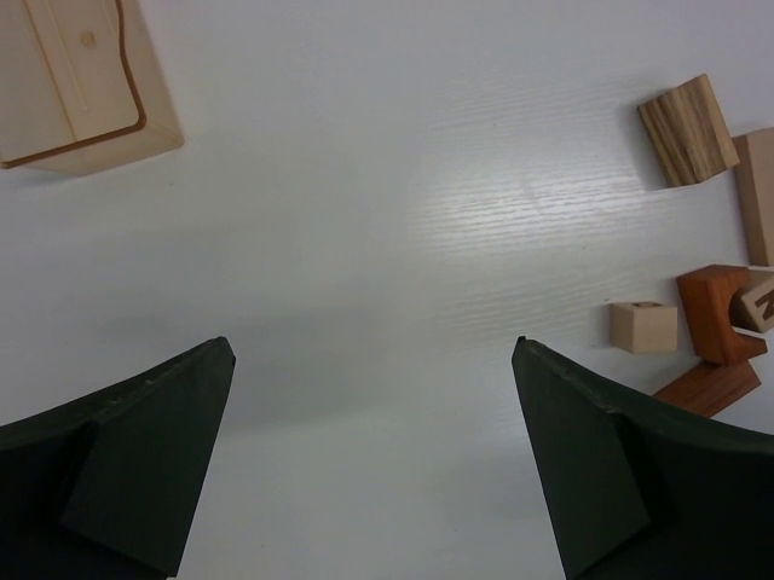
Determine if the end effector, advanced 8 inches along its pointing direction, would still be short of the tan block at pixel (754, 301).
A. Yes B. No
B

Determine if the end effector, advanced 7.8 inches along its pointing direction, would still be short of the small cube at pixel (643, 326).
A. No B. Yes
A

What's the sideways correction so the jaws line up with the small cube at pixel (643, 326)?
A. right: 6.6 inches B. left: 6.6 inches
A

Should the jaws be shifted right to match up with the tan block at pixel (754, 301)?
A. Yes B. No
A

